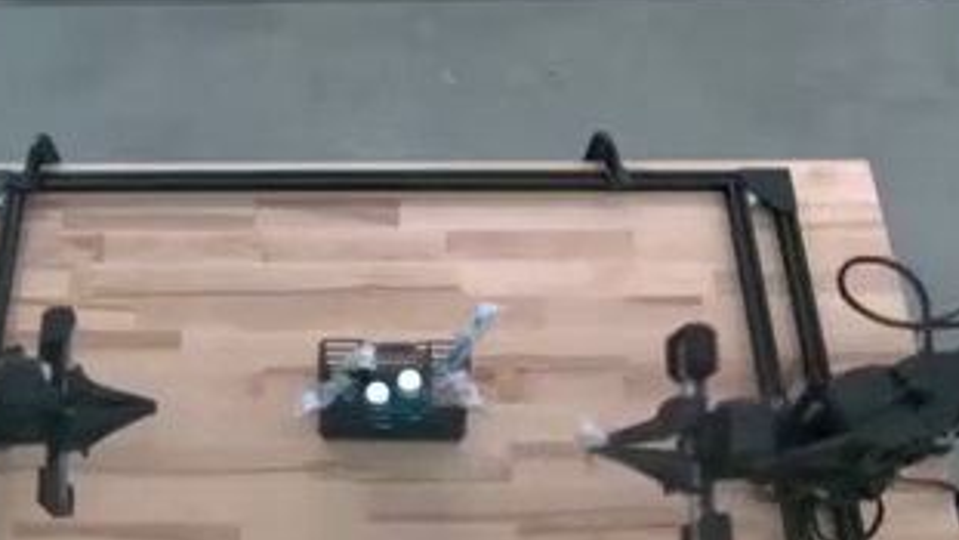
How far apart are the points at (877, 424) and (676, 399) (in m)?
0.140
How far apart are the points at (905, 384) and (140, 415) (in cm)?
61.5
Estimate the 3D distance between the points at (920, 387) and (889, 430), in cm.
4.6
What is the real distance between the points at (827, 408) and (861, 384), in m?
0.031
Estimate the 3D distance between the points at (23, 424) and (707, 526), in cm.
55.8
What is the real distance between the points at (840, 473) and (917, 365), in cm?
11.0
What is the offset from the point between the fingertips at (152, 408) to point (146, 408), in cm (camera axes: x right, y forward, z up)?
-0.4, -0.7, 0.1
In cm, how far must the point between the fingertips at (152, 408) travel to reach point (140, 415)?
1.5
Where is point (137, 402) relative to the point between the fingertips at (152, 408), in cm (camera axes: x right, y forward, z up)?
-1.3, -0.7, 0.6
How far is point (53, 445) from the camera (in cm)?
86.1
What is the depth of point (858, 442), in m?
0.694
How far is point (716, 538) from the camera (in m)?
0.727
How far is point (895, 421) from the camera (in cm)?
67.9
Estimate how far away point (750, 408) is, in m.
0.704
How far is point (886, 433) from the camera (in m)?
0.675
